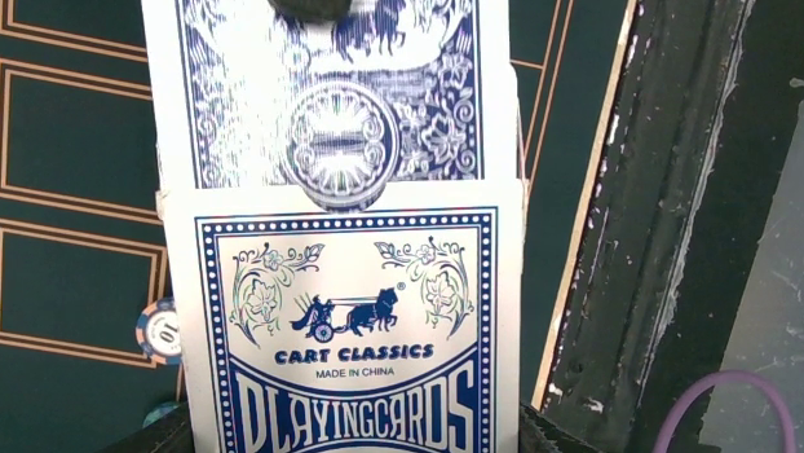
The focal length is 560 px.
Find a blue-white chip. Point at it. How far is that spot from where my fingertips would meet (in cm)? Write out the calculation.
Where the fingertips would meet: pixel (363, 396), depth ≈ 14.8 cm
Blue-white chip: pixel (158, 320), depth ≈ 33.2 cm
Ahead = object depth − fingertip depth = 33.2 − 14.8 = 18.4 cm
Right of the fingertips ≈ -13.3 cm
Down from the fingertips ≈ -1.5 cm
Total distance = √(ahead² + right² + down²) = √(18.4² + (-13.3)² + (-1.5)²) = 22.8 cm
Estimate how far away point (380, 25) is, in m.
0.094
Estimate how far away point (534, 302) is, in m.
0.357
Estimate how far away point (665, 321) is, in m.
0.359
